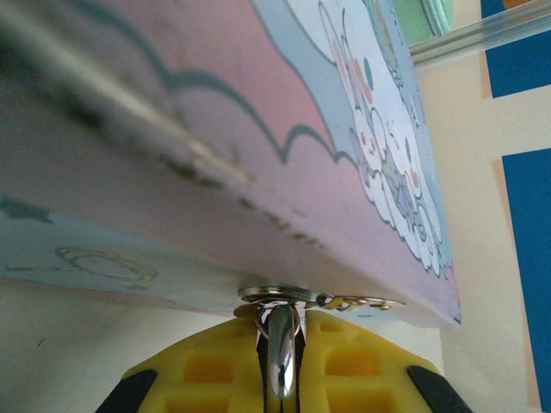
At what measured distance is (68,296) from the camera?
0.298 feet

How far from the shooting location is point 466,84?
64.6 centimetres

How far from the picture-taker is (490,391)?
1.850ft

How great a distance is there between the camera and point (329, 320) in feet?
0.28

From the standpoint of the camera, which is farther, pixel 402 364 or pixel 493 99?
pixel 493 99

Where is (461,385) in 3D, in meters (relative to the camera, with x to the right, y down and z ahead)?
(0.323, 0.315, 0.585)

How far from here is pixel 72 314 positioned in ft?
0.30

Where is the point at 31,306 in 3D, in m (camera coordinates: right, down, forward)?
(-0.061, 0.025, 0.084)

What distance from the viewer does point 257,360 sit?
6.7 cm

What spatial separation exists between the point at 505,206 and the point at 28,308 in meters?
0.69

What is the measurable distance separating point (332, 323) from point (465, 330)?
632mm

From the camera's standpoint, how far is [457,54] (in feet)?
2.14

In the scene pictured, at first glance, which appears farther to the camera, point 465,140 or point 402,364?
point 465,140

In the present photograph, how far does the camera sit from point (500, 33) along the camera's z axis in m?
0.61

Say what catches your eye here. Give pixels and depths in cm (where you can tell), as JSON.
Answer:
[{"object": "pale blue tin", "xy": [259, 129]}, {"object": "padlock", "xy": [284, 353], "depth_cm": 6.5}]

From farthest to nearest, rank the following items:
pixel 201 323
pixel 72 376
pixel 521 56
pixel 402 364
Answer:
pixel 521 56 > pixel 201 323 > pixel 72 376 > pixel 402 364

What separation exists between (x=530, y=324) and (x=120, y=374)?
0.66 m

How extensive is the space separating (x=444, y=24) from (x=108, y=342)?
0.28 meters
